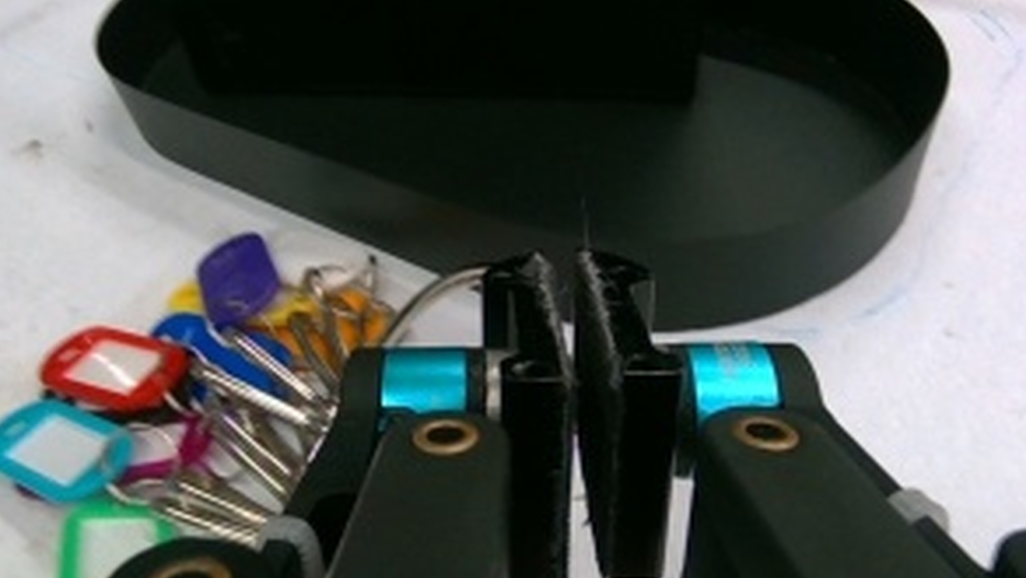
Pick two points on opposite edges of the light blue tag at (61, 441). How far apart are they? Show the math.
True size ≈ 2.2 cm
Opposite edges: (35, 494), (77, 410)
Size in pixels = √((77 - 35)² + (494 - 410)²) = 94 px
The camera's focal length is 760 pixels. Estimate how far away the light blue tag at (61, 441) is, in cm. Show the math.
Distance from the camera = focal length · true size / size in pixels = 760 · 2.2 / 94 = 17.8 cm
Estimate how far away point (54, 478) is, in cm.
17.5
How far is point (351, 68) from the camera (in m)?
0.271
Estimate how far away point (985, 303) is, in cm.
18.3
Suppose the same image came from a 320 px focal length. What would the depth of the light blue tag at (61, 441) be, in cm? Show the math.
Distance from the camera = focal length · true size / size in pixels = 320 · 2.2 / 94 = 7.5 cm
